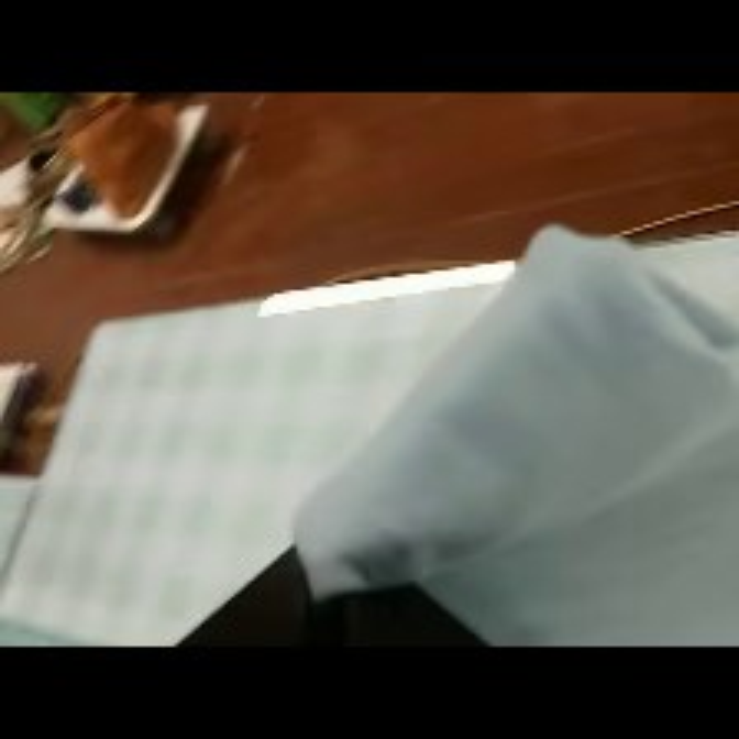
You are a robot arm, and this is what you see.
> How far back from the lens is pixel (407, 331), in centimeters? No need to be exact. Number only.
66
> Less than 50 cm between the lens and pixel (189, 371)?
No.
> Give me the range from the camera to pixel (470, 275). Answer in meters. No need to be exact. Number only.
0.64
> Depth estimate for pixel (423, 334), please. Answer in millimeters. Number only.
651
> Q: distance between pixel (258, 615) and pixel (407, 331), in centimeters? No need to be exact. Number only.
54
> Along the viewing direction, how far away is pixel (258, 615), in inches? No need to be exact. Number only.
6
